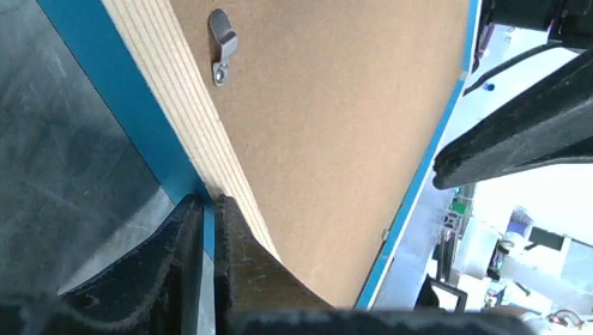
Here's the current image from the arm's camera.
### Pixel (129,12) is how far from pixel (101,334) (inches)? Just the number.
2.7

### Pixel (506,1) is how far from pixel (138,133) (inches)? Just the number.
20.0

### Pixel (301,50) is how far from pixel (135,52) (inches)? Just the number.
4.1

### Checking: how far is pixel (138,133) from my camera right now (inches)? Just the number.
5.0

